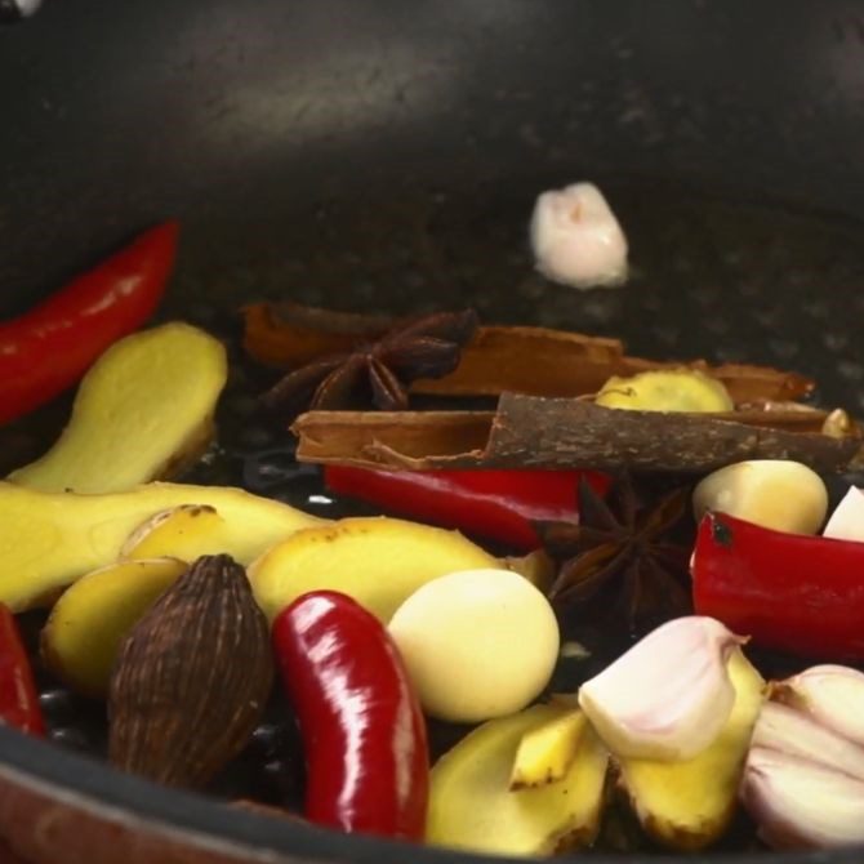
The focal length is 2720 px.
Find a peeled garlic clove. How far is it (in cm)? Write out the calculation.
Position in the image: (664, 691)
Opposite edges: (602, 740), (738, 636)
Apparent span = sqrt((738 - 602)^2 + (740 - 636)^2) = 171 px
True span: about 2.1 cm
Depth = focal length * true span / apparent span = 2720 * 2.1 / 171 = 33.4 cm
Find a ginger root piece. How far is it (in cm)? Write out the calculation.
Position in the image: (364, 564)
Opposite edges: (248, 574), (503, 561)
Apparent span = sqrt((503 - 248)^2 + (574 - 561)^2) = 255 px
True span: about 3.4 cm
Depth = focal length * true span / apparent span = 2720 * 3.4 / 255 = 36.3 cm
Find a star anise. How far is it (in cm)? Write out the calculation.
Position in the image: (379, 364)
Opposite edges: (268, 405), (477, 323)
Apparent span = sqrt((477 - 268)^2 + (405 - 323)^2) = 225 px
True span: about 3.3 cm
Depth = focal length * true span / apparent span = 2720 * 3.3 / 225 = 39.9 cm
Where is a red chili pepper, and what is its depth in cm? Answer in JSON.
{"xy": [856, 596], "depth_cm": 35.9}
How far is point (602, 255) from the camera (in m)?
0.426
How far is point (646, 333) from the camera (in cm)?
41.8
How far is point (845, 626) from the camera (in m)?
0.360
